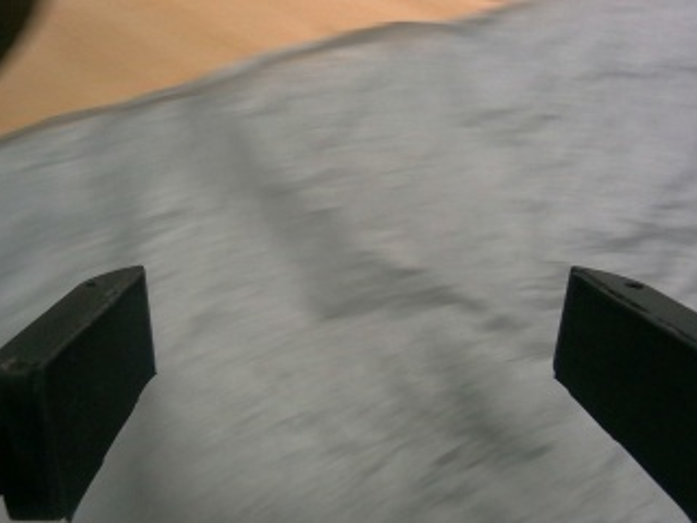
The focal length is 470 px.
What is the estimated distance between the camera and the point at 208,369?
0.538ft

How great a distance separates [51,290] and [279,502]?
11.3cm

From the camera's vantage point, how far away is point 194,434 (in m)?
0.156

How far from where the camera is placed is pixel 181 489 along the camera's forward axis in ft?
0.490

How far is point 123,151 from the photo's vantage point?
192 millimetres

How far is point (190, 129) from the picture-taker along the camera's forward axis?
7.80 inches

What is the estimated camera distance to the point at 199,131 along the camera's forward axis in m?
0.198

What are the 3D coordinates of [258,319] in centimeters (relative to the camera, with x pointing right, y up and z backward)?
(-3.3, -2.1, -17.2)

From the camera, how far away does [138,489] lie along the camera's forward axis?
0.486 ft

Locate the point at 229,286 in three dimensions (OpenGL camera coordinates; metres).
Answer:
(-0.045, -0.009, -0.175)

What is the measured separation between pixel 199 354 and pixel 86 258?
0.060 m

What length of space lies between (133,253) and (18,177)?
0.208 ft

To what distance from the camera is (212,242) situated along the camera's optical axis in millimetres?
180

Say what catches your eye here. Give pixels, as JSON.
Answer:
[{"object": "bag", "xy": [395, 219]}]
